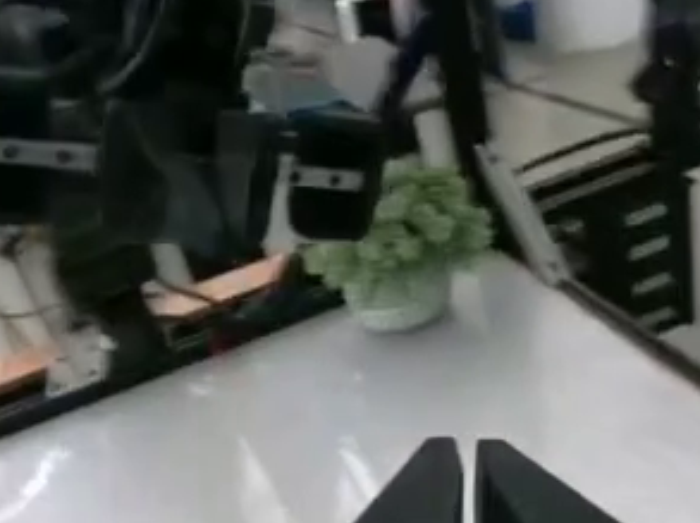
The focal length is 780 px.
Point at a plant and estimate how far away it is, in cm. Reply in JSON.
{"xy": [428, 232], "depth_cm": 59.1}
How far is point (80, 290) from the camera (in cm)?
65.9
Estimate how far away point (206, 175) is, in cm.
31.2
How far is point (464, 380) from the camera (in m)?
0.588
